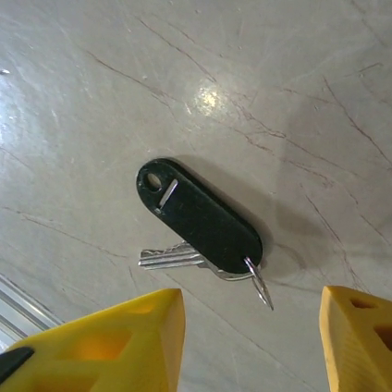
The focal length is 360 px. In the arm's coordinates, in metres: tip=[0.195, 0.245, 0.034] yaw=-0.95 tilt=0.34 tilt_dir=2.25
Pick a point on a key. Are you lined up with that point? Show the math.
Key: pixel (199, 216)
Spot straight below the gripper: (277, 246)
Offset right in the picture ≈ -0.025 m
Offset up in the picture ≈ 0.008 m
Picture right, in the arm's axes = (cos(yaw), sin(yaw)) = (cos(-0.95), sin(-0.95)) = (0.582, -0.813)
Picture up, in the arm's axes = (-sin(yaw), cos(yaw)) = (0.813, 0.582)
Move = offset right · picture right + offset up · picture up = -0.025 · (0.582, -0.813) + 0.008 · (0.813, 0.582) = (-0.008, 0.025) m
Target = tip + move = (0.195, 0.245) + (-0.008, 0.025) = (0.187, 0.270) m
Length of the move = √((-0.008)² + 0.025²) = 0.026 m
Lined up (within 0.02 m)? 0.026 ≥ 0.02, so no
